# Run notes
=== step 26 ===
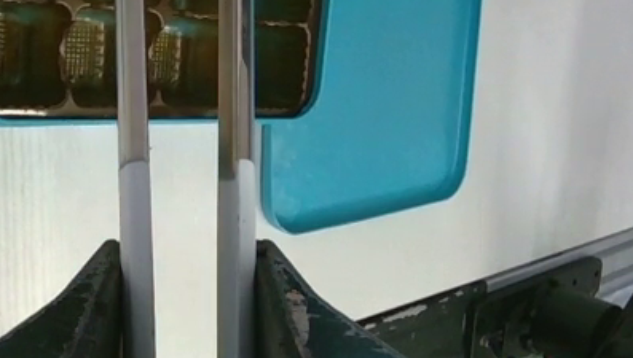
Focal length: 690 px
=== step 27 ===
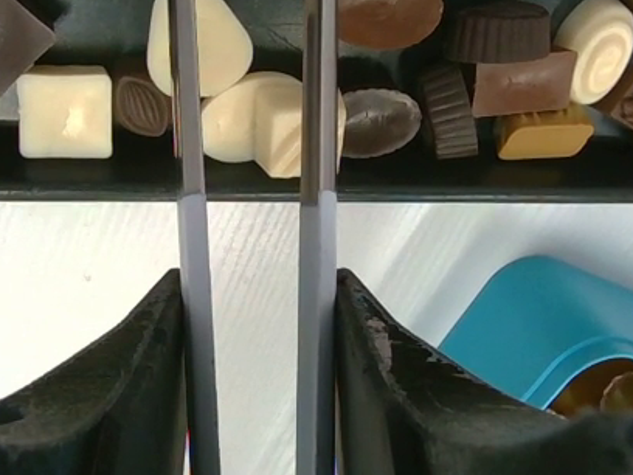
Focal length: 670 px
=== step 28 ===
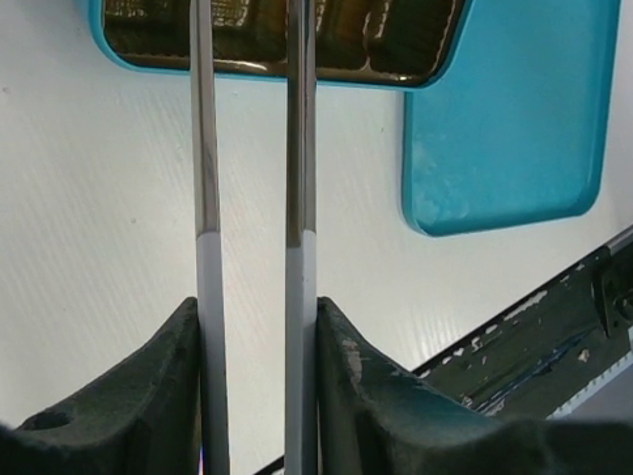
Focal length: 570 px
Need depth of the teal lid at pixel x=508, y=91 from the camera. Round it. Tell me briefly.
Maybe 40 cm.

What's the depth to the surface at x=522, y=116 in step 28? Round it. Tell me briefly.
41 cm, roughly.

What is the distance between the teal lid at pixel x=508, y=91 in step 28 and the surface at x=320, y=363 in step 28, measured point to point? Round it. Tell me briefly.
~34 cm

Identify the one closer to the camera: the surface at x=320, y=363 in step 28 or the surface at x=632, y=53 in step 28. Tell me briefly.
the surface at x=320, y=363 in step 28

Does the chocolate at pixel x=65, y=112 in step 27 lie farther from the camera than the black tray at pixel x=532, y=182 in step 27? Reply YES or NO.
NO

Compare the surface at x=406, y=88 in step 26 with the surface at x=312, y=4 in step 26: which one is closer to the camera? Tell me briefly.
The closer one is the surface at x=312, y=4 in step 26.

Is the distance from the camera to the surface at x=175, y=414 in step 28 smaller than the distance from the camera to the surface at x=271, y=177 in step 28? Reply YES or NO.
YES

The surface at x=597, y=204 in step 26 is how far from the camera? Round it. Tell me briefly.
Around 71 cm.

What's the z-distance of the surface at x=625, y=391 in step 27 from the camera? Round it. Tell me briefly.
Its depth is about 32 cm.

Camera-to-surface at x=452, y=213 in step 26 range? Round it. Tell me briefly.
That's 55 cm.

